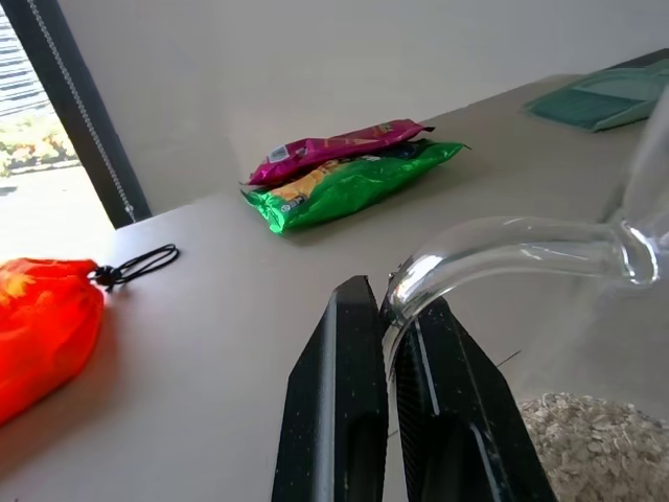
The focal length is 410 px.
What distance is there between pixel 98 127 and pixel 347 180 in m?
0.408

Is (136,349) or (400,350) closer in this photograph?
(400,350)

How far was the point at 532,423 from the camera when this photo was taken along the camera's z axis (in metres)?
0.142

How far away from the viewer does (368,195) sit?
382mm

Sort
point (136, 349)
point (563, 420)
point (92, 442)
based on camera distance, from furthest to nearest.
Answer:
point (136, 349) > point (92, 442) > point (563, 420)

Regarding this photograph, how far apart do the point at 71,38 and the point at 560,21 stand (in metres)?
0.851

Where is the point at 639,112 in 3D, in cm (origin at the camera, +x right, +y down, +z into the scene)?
(32.2, -14.9, 43.2)

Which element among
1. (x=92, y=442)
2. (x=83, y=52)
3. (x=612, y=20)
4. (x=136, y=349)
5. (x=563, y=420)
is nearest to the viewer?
(x=563, y=420)

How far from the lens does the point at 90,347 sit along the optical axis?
0.259m

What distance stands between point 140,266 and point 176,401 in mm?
194

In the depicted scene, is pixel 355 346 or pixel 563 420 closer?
pixel 355 346

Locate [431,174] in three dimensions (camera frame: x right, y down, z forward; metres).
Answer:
(0.098, -0.081, 0.423)

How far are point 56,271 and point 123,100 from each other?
0.398m

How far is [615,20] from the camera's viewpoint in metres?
0.853

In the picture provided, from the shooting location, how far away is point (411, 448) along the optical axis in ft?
0.222

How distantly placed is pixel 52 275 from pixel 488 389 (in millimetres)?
280

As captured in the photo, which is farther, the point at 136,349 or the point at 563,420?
the point at 136,349

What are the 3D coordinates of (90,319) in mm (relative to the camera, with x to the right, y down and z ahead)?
(-159, 43, 265)

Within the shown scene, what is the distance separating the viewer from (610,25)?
85.4 cm

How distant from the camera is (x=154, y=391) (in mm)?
225

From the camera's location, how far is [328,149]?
17.08 inches

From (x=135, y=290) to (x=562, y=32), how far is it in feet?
2.976

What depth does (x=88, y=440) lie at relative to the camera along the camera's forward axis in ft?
0.668
